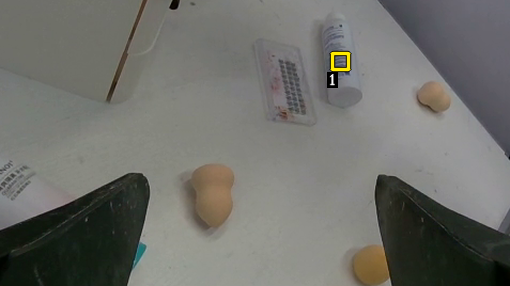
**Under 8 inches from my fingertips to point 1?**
No.

